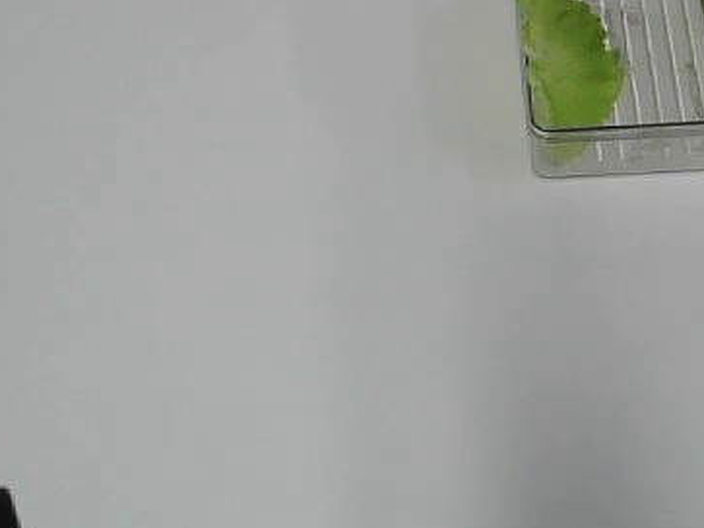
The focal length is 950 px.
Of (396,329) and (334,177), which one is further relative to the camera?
(334,177)

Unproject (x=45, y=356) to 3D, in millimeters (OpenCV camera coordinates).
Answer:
(-143, 44, 459)

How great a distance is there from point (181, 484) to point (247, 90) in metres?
0.206

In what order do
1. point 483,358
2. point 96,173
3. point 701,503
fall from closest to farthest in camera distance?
point 701,503 < point 483,358 < point 96,173

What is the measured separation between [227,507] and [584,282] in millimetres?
193

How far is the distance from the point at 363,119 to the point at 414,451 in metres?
0.175

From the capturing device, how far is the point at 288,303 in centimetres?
45.7

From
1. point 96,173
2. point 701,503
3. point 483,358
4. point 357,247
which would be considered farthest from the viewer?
point 96,173

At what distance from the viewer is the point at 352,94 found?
0.502 metres

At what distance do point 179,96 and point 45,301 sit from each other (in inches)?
5.00

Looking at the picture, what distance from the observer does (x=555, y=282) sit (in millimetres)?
448

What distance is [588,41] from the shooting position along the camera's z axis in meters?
0.488

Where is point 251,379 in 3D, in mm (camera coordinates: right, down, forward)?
(-46, 53, 444)

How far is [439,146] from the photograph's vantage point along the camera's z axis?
0.484m

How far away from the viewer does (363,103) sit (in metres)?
0.498

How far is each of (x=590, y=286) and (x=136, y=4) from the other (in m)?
0.290

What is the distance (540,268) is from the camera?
451 millimetres

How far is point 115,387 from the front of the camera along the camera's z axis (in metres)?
0.449

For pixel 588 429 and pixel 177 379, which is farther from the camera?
pixel 177 379

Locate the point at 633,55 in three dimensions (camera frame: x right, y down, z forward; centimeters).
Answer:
(14.6, -10.8, 49.5)

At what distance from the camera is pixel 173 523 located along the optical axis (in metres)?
0.421

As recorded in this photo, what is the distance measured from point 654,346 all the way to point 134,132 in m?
0.281

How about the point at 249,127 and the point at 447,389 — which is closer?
the point at 447,389
